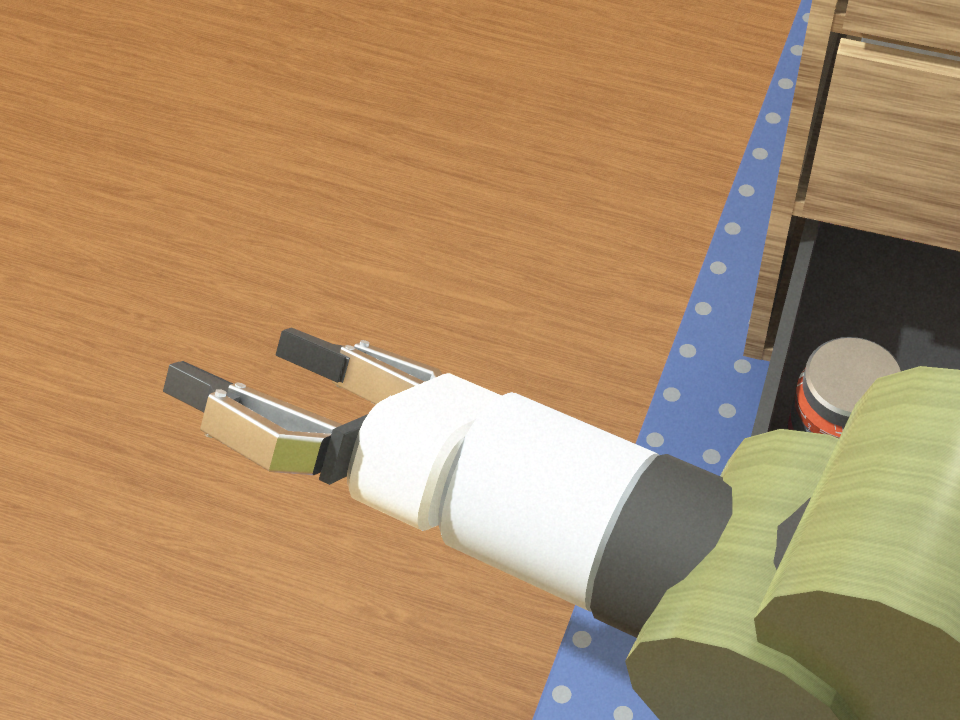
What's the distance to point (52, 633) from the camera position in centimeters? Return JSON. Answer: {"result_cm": 196.7}
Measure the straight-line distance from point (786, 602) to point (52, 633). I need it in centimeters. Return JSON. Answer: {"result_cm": 152.1}
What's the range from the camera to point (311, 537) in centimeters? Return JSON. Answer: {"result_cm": 203.7}
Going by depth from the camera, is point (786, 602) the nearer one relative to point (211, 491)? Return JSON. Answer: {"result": true}
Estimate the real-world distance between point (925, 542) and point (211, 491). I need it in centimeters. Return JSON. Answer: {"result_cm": 158.0}
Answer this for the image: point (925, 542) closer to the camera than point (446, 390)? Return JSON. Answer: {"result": true}
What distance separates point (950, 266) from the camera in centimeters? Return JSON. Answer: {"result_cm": 113.7}
